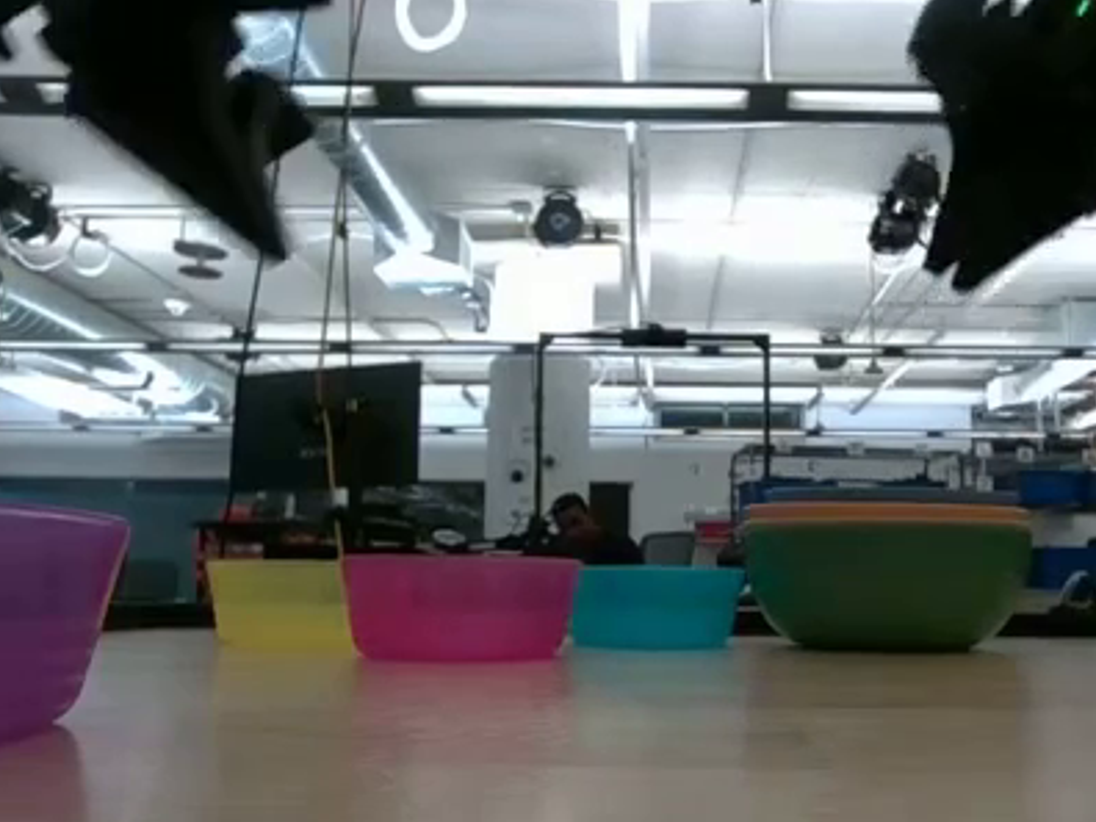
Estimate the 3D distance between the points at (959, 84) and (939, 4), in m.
0.052
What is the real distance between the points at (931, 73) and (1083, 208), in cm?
11.9
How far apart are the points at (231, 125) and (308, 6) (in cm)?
6.2
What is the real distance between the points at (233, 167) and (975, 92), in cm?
38.4
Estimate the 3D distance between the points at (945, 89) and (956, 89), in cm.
0.7
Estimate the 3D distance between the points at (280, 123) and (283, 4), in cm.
7.8
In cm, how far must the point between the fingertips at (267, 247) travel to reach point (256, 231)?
1.3
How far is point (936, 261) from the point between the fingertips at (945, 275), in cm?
1.9
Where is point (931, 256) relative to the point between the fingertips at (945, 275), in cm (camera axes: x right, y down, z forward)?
-1.2, -0.7, -1.4
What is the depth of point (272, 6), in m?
0.386
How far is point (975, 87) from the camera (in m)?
0.494
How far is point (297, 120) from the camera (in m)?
0.437
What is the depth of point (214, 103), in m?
0.352
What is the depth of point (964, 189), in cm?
45.4
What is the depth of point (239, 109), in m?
0.383
